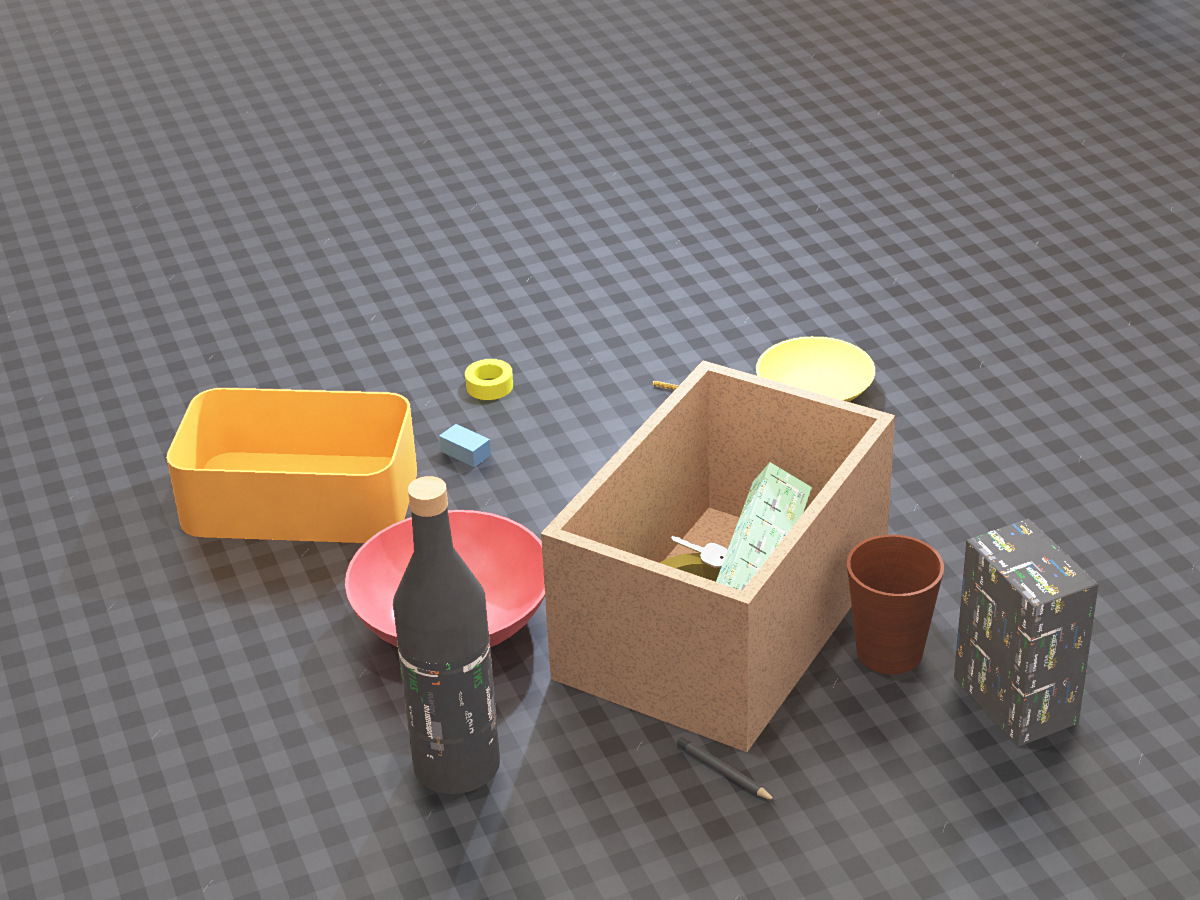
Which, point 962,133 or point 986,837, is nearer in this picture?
point 986,837

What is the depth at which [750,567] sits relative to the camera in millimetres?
1824

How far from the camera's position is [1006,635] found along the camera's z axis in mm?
1723

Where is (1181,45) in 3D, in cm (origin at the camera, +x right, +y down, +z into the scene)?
(81.8, -56.9, 286.0)

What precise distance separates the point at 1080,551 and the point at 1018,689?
286 mm

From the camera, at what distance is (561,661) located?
1832 mm

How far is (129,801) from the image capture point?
1.75m

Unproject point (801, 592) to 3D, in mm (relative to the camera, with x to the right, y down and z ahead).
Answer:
(176, 125, 1778)

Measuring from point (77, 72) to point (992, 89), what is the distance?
4.247 ft

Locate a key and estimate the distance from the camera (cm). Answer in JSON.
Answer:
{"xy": [707, 552], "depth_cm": 189.9}

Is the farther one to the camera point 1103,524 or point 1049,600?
point 1103,524

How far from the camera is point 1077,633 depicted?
1711 mm

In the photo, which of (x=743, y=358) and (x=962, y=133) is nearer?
(x=743, y=358)

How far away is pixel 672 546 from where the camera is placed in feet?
6.52

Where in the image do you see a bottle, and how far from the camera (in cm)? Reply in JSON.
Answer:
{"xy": [444, 654], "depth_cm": 164.6}

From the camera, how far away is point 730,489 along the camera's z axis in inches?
79.33

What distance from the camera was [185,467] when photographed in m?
2.06

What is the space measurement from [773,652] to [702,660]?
0.07 metres

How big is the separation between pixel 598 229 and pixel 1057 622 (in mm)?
990
